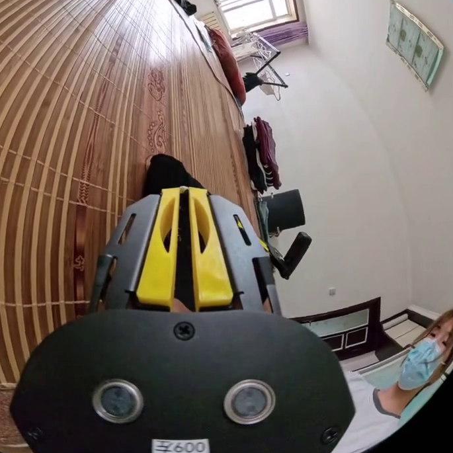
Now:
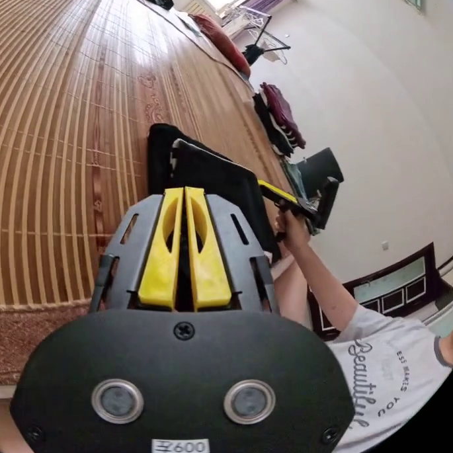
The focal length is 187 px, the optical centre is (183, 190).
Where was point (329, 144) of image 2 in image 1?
[298, 186]
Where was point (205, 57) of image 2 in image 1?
[211, 76]
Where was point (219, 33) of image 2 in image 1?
[228, 54]
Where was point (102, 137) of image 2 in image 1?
[95, 162]
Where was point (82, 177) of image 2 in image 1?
[62, 221]
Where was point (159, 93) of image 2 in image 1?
[165, 109]
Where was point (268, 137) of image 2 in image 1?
[249, 172]
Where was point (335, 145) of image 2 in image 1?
[304, 187]
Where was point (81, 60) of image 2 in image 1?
[91, 44]
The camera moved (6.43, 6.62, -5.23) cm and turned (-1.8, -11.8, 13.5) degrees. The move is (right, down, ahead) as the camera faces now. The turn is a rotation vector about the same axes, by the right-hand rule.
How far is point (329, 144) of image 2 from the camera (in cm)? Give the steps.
In image 1: (298, 186)
Lens distortion: too large to triangulate
Estimated depth ~ 289.9 cm
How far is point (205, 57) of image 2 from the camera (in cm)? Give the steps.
In image 1: (211, 76)
Lens distortion: too large to triangulate
Estimated depth ~ 108.3 cm
